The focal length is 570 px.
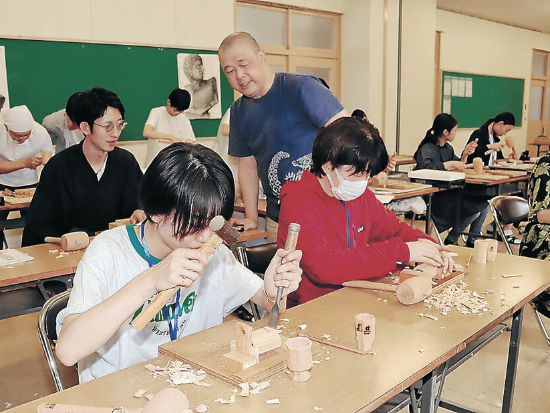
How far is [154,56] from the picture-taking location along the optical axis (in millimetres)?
6095

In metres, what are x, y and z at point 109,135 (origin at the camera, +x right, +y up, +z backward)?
(-0.83, 0.35, -2.84)

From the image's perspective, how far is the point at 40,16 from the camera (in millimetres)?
5279

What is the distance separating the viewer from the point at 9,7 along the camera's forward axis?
5.10 meters

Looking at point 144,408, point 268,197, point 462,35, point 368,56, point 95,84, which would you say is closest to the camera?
point 144,408

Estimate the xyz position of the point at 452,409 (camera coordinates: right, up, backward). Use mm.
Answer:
(732, -834, -2327)

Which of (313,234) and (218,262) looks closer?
(218,262)

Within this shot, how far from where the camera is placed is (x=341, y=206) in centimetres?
216

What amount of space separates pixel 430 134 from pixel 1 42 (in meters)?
4.14

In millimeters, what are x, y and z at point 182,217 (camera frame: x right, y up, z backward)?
(-213, -25, -1297)

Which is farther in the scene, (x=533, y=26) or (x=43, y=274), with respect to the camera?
(x=533, y=26)

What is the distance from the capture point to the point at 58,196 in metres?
2.91

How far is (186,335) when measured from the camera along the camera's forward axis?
1.59 meters

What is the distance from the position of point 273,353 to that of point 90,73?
4981 millimetres

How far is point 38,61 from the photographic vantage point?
5306mm

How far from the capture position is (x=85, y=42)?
18.3ft

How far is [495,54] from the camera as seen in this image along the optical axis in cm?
1130

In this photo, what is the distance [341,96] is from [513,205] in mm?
5151

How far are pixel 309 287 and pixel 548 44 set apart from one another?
1313 cm

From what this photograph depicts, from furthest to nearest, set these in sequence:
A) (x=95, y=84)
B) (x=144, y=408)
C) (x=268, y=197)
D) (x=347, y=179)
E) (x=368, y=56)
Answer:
(x=368, y=56)
(x=95, y=84)
(x=268, y=197)
(x=347, y=179)
(x=144, y=408)

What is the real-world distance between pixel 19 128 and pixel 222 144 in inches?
60.8

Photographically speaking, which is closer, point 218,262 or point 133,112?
point 218,262

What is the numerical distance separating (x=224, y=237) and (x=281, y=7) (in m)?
6.67
